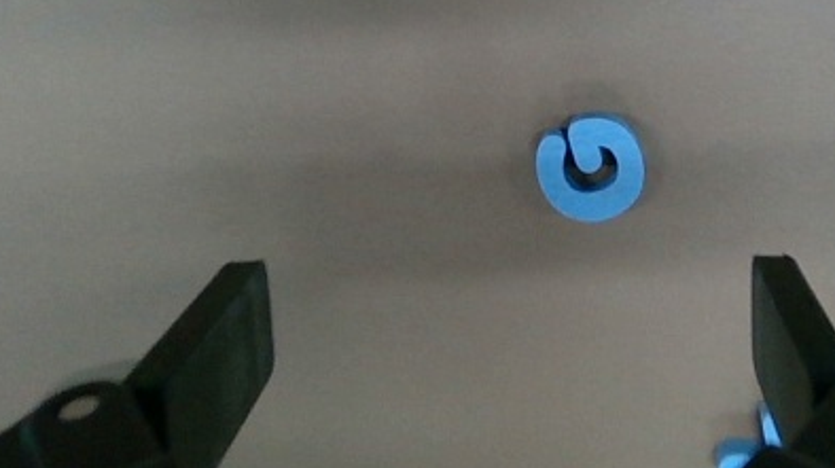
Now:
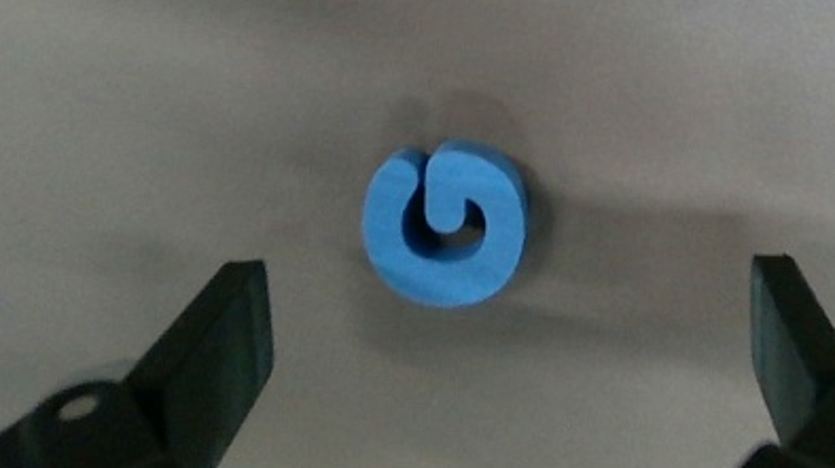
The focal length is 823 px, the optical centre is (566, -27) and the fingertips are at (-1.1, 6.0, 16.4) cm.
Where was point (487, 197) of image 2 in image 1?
[613, 143]
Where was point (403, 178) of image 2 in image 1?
[557, 145]
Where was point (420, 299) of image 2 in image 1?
[581, 218]
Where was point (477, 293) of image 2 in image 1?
[623, 205]
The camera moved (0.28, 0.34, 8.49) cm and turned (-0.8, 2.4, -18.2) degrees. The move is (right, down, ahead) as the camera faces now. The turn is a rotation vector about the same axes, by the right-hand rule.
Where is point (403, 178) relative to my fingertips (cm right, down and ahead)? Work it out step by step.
Match in image 1: (557, 145)
Lens distortion: small
Corrected for the turn = (557, 145) rotated by (0.8, -2.4, 18.2) degrees = (472, 117)
Parallax in x = 472 − 403 = 69 px
Pixels from centre = 472 − 566 = -94 px
Depth = (focal length × move right − pixels from centre × move ahead) / parallax = (823 × 0.28 − (-94) × 8.49) / 69 = (230.44 − (-798.06)) / 69 = 1028.5 / 69 = 14.9 cm
Right of the camera = (x − centre x) × depth / focal length = (403 − 566) × 14.9 / 823 = -3.0 cm
Down from the camera = (y − centre y) × depth / focal length = (178 − (-27)) × 14.9 / 823 = 3.7 cm
From the fingertips = (right, down, depth) − fingertips = (-3.0, 3.7, 14.9) − (-1.1, 6.0, 16.4) = (-1.9, -2.3, -1.5) cm
Between the fingers? no
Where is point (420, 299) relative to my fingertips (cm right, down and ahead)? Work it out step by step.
Match in image 1: (581, 218)
Lens distortion: small
Corrected for the turn = (581, 218) rotated by (0.8, -2.4, 18.2) degrees = (472, 193)
Parallax in y = 193 − 299 = -106 px
Pixels from centre = 193 − (-27) = 220 px
Depth = (focal length × move down − pixels from centre × move ahead) / parallax = (823 × 0.34 − 220 × 8.49) / (-106) = (279.82 − 1867.8) / (-106) = -1587.98 / (-106) = 15.0 cm
Right of the camera = (x − centre x) × depth / focal length = (420 − 566) × 15.0 / 823 = -2.7 cm
Down from the camera = (y − centre y) × depth / focal length = (299 − (-27)) × 15.0 / 823 = 5.9 cm
From the fingertips = (right, down, depth) − fingertips = (-2.7, 5.9, 15.0) − (-1.1, 6.0, 16.4) = (-1.6, -0.1, -1.4) cm
Between the fingers? yes
